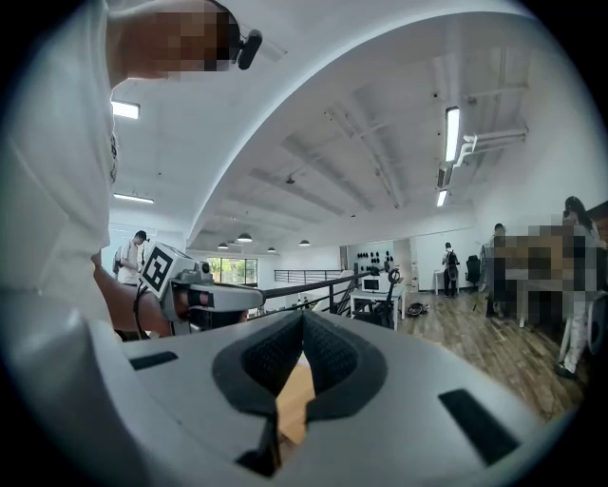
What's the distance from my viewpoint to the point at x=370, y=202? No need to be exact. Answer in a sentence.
The z-distance from the camera to the point at x=370, y=202 is 530 centimetres.
